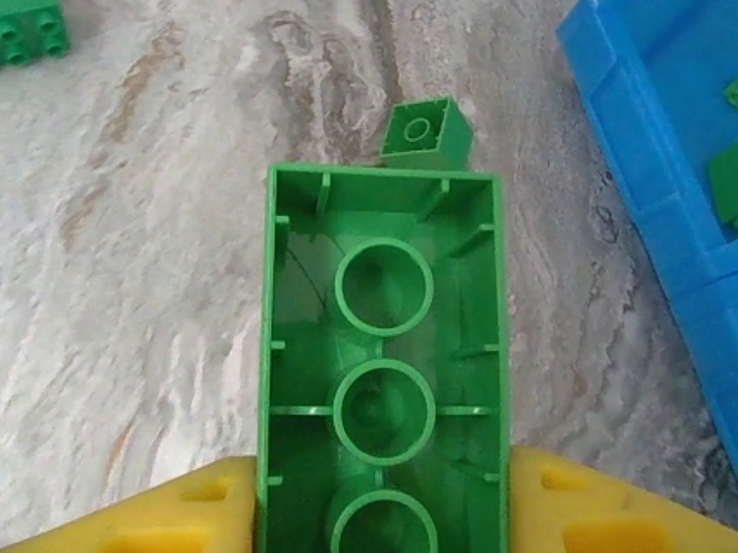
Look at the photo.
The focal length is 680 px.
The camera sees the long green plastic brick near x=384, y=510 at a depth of 9.1 cm.
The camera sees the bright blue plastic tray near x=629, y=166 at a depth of 32.0 cm.
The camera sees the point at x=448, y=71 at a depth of 35.5 cm.
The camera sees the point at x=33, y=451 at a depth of 25.2 cm.
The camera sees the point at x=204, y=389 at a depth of 27.4 cm.
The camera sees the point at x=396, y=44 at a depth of 35.2 cm.
